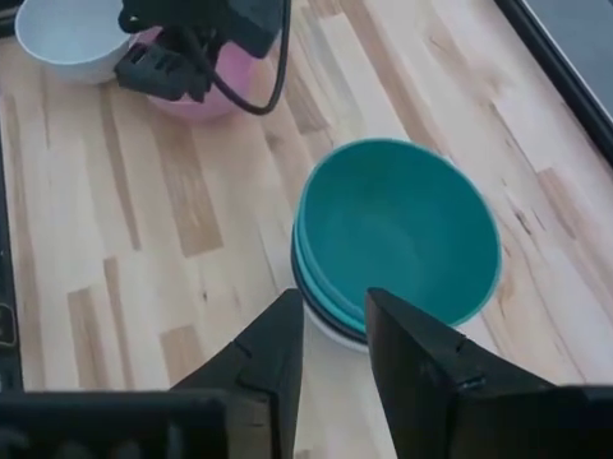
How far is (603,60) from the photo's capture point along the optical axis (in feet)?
5.815

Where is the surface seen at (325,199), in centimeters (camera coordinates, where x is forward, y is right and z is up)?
(33.2, 1.5, 2.4)

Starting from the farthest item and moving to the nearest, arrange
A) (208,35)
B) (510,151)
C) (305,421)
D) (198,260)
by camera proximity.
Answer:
1. (510,151)
2. (198,260)
3. (305,421)
4. (208,35)

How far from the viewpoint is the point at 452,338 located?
0.247 feet

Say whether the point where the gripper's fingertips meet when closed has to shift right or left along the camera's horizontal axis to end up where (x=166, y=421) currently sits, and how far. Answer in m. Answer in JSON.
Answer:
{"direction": "left", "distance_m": 0.019}

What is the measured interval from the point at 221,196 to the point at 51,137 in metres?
0.238

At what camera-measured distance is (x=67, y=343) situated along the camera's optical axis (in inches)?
16.63

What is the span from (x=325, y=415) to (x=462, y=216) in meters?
0.235

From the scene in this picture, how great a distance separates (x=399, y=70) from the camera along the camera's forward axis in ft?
1.894

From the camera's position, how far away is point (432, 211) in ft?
1.132

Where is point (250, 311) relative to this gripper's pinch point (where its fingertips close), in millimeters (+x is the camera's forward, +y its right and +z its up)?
(335, -67, -69)

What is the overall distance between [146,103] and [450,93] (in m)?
0.407

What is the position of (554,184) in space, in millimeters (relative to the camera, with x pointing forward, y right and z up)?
(520, 307, 56)

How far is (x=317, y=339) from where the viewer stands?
1.431ft

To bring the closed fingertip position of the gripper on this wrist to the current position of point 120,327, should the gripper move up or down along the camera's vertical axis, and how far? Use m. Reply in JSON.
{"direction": "down", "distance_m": 0.084}

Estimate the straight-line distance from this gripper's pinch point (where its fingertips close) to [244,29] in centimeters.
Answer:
30.6

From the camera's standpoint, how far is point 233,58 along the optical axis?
0.497m

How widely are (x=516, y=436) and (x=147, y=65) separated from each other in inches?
13.56

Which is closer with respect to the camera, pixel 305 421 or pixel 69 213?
pixel 305 421

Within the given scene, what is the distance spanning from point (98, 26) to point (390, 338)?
0.606 meters

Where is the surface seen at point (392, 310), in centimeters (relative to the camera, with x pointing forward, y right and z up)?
(8.9, 1.8, -1.7)

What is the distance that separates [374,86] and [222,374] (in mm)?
559

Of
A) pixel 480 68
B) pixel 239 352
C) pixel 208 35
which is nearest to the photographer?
pixel 239 352

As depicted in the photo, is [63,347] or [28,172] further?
[28,172]

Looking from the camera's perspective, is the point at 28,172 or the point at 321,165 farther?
the point at 28,172

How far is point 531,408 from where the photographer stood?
4.3 centimetres

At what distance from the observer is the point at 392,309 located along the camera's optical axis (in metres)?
0.090
